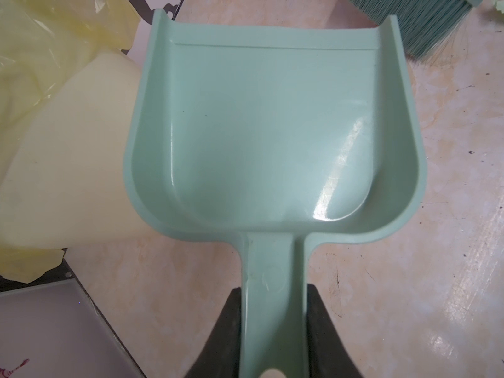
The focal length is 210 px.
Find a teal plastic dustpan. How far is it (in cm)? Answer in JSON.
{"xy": [276, 160], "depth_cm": 12.4}
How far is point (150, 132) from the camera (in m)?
0.110
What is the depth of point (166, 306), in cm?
35.3
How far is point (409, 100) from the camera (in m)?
0.107
